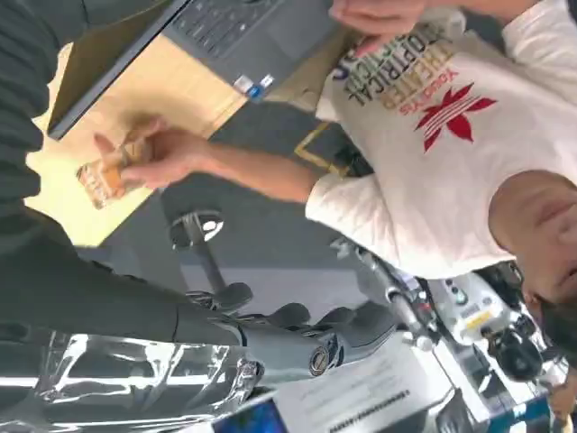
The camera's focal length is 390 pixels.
Question: Quick one: depth of the spot at pixel (132, 140) in inches? Leave out the unit.
Answer: 19.0

Question: Is the spot at pixel (570, 106) nearer the camera than the spot at pixel (424, 379) is? Answer yes or no.
Answer: yes

Question: i need the depth for the spot at pixel (544, 114)
Measure in inches. Leave out the unit.
Answer: 23.7

